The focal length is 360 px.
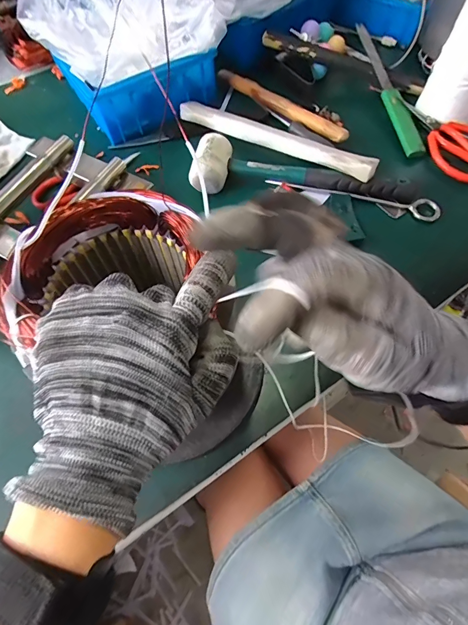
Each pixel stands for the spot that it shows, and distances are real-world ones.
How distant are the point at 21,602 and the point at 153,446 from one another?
74mm

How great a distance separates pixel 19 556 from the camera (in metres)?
0.153

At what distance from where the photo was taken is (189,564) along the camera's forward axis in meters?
0.896

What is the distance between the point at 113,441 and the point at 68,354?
47 millimetres

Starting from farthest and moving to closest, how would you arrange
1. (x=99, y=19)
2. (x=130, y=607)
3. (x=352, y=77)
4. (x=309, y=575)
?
1. (x=130, y=607)
2. (x=352, y=77)
3. (x=99, y=19)
4. (x=309, y=575)

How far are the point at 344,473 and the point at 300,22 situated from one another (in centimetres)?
69.3

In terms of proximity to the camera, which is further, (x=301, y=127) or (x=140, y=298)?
(x=301, y=127)

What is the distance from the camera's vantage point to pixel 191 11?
1.525 ft

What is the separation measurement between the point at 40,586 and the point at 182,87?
578 millimetres

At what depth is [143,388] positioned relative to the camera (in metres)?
0.175

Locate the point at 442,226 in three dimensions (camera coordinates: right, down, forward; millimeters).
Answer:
(256, -105, 444)

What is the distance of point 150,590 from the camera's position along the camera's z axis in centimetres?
85.9

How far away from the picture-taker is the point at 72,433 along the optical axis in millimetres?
171

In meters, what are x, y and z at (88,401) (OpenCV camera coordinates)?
(-0.070, 0.043, 0.173)

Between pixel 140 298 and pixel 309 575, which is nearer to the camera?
pixel 140 298

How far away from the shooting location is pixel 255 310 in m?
0.145

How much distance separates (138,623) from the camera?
0.829m

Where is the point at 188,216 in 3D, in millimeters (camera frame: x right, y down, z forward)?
(-31, -65, 244)

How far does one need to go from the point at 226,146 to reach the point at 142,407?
15.69 inches

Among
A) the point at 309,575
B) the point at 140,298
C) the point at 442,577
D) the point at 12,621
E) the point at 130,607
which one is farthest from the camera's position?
the point at 130,607

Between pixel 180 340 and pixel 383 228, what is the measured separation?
0.362 m

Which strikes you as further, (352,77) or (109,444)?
(352,77)

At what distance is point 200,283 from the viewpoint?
0.634 feet
